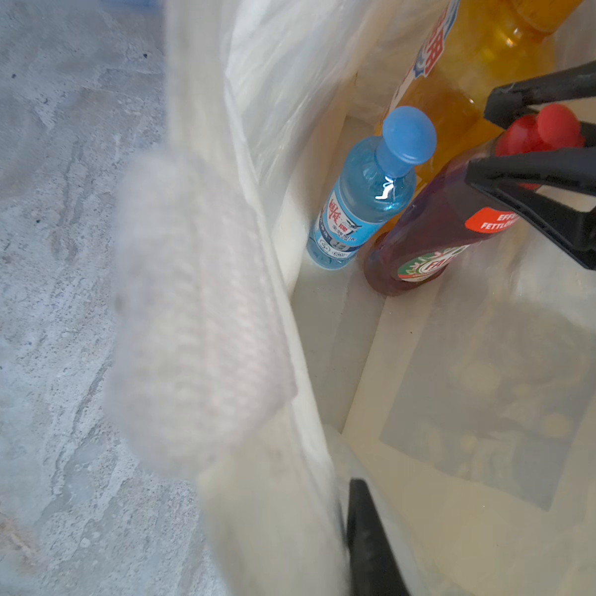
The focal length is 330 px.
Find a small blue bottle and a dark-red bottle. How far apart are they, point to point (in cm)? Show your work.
Small blue bottle: at (374, 187), depth ≈ 20.3 cm
Dark-red bottle: at (450, 218), depth ≈ 18.6 cm
Offset in the image plane ≈ 4.6 cm
Depth offset = 20.3 − 18.6 = 1.7 cm
Straight-line distance = √(offset in the image plane² + depth offset²) = √(4.6² + 1.7²) = 4.9 cm
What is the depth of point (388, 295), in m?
0.327
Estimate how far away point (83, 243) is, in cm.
27.0
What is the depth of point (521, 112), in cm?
15.6
